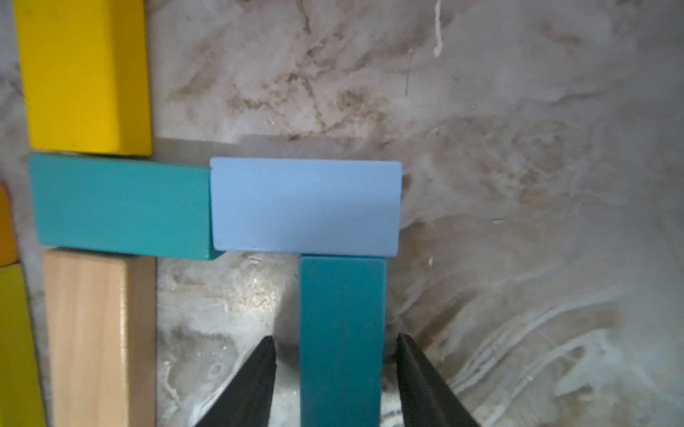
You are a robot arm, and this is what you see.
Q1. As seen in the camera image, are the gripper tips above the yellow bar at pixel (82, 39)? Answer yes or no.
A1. No.

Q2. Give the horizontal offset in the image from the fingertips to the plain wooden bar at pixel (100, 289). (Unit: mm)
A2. Roughly 82 millimetres left for the plain wooden bar at pixel (100, 289).

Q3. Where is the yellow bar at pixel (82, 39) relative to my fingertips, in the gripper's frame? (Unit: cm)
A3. Using the gripper's own axes, the move from the fingertips to the yellow bar at pixel (82, 39) is 7.7 centimetres left, 9.9 centimetres up and 2.2 centimetres forward.

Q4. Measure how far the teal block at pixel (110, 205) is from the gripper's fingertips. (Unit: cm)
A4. Approximately 9.3 centimetres.

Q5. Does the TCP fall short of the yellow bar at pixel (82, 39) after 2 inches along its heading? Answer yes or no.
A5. no

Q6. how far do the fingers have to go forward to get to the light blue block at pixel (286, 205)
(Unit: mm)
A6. 6 millimetres.

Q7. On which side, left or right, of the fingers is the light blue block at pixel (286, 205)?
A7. The light blue block at pixel (286, 205)? left.

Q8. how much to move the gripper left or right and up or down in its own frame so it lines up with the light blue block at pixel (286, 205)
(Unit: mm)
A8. To line the gripper up with the light blue block at pixel (286, 205) in its own frame, it should move 17 millimetres left and 56 millimetres up.

